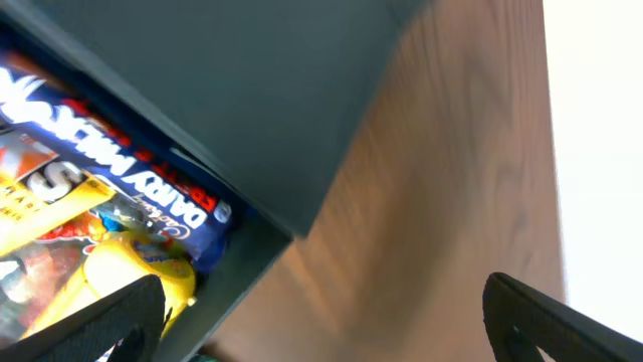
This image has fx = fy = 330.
TCP advance needed to reach the lid at column 231, row 81 (millimeters) = 113
wrist cam up-down from the gripper axis to the bar at column 120, row 172 (millimeters; positive means up) = 12
the bar at column 120, row 172 offset from gripper (L/R) (millimeters; count left as positive) = 93
the lid at column 231, row 81 in-plane end effector correction (millimeters; positive means left and up) = [49, 46]
remaining stroke from fingertips to the bar at column 120, row 172 (millimeters) = 66
